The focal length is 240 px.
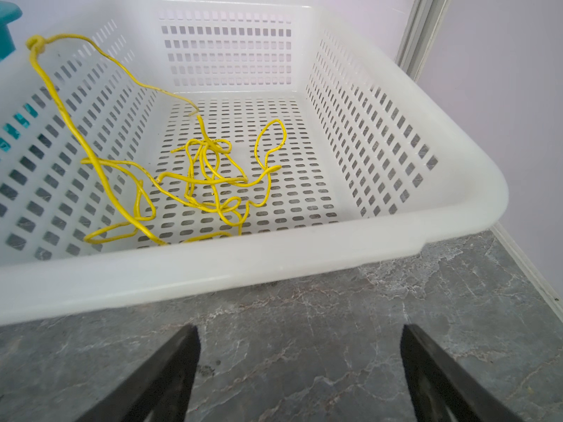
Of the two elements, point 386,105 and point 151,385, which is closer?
point 151,385

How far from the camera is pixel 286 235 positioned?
0.085 m

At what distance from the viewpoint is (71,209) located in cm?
16.4

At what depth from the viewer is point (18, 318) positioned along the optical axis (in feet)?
0.243

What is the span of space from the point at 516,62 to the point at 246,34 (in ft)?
1.044

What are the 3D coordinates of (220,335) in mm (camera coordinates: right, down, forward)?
(-39, 77, 164)

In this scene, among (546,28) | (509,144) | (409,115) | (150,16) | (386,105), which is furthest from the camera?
(150,16)

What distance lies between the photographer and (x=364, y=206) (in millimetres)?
196

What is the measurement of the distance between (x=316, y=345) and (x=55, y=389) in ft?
0.501

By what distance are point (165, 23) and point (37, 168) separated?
0.784 feet

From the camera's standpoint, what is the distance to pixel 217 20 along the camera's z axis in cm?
29.7

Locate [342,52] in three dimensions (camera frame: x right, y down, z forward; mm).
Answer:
(66, -160, 246)

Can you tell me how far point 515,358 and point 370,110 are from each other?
0.198 meters

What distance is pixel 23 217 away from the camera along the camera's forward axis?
0.454 ft

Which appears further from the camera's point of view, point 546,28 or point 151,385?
point 546,28

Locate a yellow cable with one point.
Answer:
[210,180]

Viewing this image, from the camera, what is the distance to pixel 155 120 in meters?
0.289

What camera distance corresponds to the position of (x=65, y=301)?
0.243 ft
